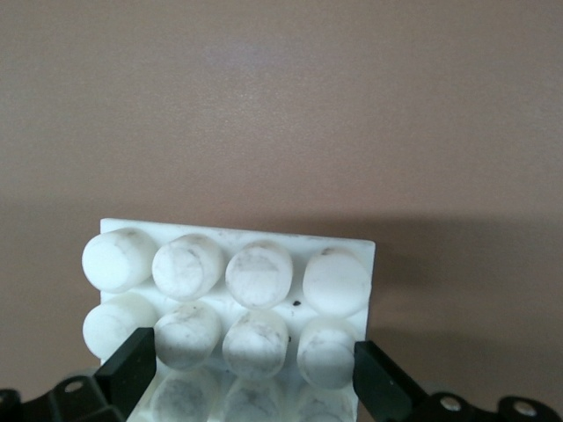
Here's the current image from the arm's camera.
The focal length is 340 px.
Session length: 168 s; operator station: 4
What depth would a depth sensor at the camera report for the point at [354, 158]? About 15.3 cm
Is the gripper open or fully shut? Open, with its fingers apart
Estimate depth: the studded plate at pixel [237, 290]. About 12.9 cm
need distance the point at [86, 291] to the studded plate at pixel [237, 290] About 9.8 cm
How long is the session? 168 s
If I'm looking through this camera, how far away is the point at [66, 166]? About 17.0 cm
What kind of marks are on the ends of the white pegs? Faint grey smudges
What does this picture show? A white plate covered in rows of rounded white pegs sits between two black gripper fingers against a plain brown surface.
